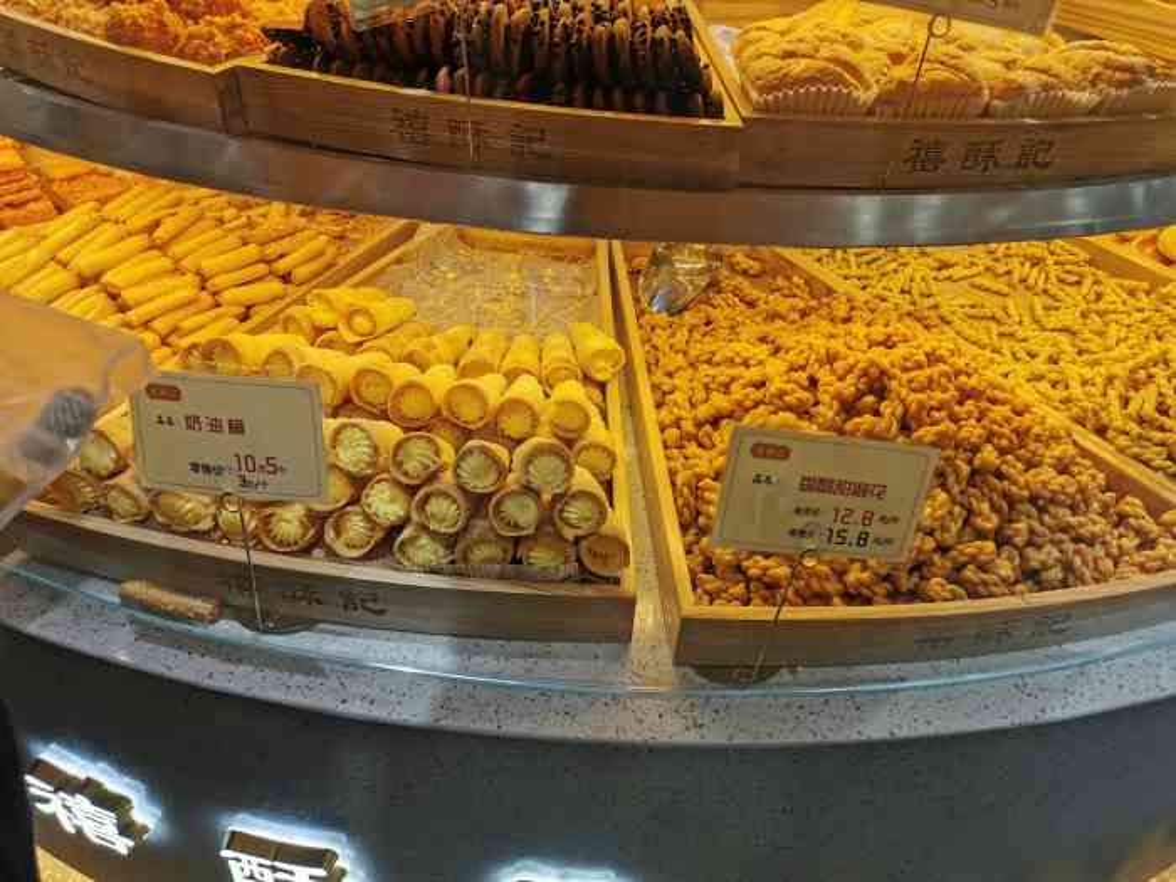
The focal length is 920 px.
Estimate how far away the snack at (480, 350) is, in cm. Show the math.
Edge pixels: (459, 375), (509, 335)
Actual span ≈ 6.8 cm
Apparent span = √((509 - 459)² + (375 - 335)²) = 64 px
Distance = focal length × actual span / apparent span = 920 × 6.8 / 64 = 97.8 cm
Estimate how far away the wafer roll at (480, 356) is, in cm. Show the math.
Edge pixels: (460, 376), (508, 335)
Actual span ≈ 6.7 cm
Apparent span = √((508 - 460)² + (376 - 335)²) = 63 px
Distance = focal length × actual span / apparent span = 920 × 6.7 / 63 = 97.8 cm
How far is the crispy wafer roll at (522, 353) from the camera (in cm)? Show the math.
Edge pixels: (518, 333), (517, 376)
Actual span ≈ 4.5 cm
Apparent span = √((518 - 517)² + (376 - 333)²) = 43 px
Distance = focal length × actual span / apparent span = 920 × 4.5 / 43 = 96.3 cm
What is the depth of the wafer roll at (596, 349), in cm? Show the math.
Edge pixels: (593, 324), (594, 381)
Actual span ≈ 6.2 cm
Apparent span = √((594 - 593)² + (381 - 324)²) = 57 px
Distance = focal length × actual span / apparent span = 920 × 6.2 / 57 = 100.1 cm
